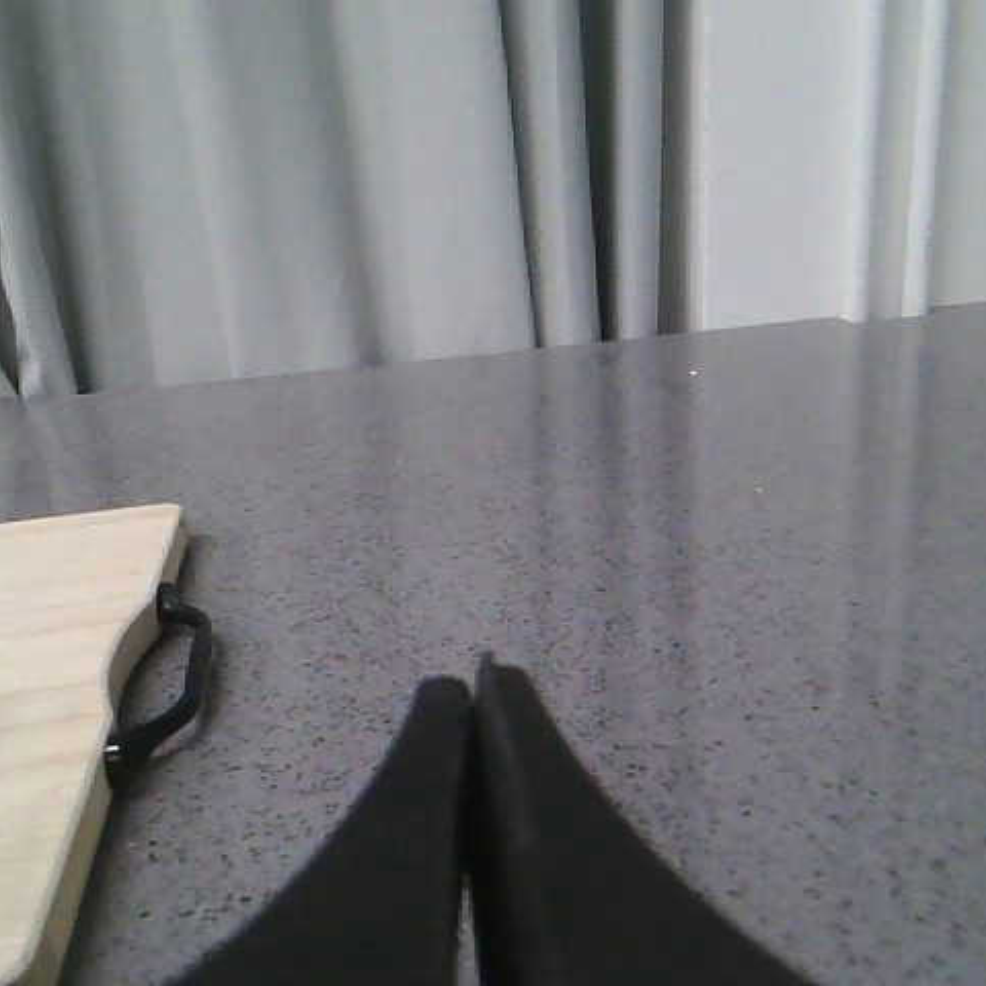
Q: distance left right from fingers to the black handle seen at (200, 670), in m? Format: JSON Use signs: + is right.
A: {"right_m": -0.090}
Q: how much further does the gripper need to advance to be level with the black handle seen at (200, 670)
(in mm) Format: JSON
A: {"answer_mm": 190}
